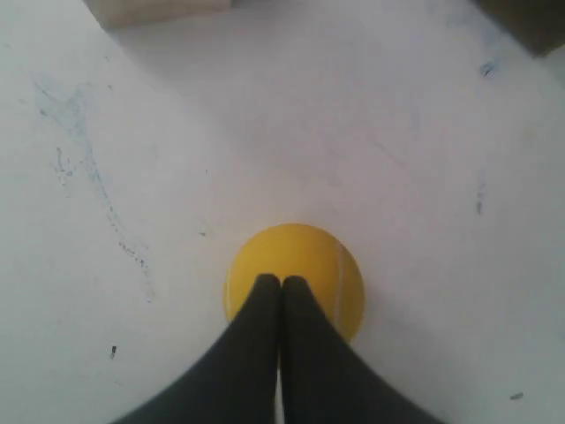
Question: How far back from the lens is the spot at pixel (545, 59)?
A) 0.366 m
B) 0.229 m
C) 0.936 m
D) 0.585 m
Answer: B

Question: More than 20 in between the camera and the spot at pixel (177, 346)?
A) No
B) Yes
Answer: A

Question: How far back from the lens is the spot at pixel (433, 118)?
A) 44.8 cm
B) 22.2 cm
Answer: B

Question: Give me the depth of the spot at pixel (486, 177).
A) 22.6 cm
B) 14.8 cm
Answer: A

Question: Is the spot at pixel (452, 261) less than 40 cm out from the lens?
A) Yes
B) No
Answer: A

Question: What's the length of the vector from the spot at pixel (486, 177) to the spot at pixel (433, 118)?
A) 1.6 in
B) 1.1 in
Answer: A

